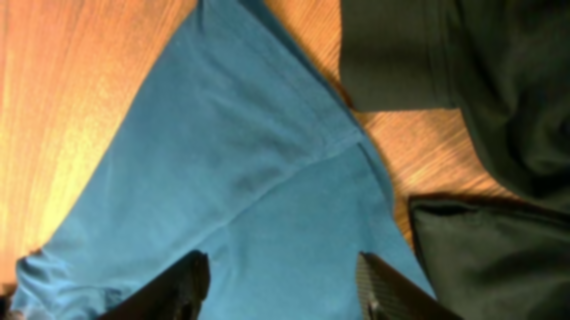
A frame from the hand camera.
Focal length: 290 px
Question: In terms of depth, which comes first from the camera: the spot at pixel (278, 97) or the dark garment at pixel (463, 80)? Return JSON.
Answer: {"answer": "dark garment at pixel (463, 80)"}

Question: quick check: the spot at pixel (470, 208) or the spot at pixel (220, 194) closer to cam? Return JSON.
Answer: {"answer": "spot at pixel (470, 208)"}

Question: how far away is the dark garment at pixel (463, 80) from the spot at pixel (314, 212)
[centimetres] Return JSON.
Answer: {"answer_cm": 15.2}

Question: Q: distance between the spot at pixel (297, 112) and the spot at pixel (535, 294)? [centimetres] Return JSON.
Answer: {"answer_cm": 21.3}

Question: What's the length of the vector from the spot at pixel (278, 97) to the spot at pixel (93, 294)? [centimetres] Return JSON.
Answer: {"answer_cm": 51.4}

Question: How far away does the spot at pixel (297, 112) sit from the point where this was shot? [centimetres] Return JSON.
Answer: {"answer_cm": 23.6}

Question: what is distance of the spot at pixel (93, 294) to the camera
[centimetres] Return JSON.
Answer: {"answer_cm": 50.5}

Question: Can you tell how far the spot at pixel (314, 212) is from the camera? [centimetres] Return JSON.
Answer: {"answer_cm": 25.8}

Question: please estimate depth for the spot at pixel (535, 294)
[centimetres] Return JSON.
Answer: {"answer_cm": 19.8}

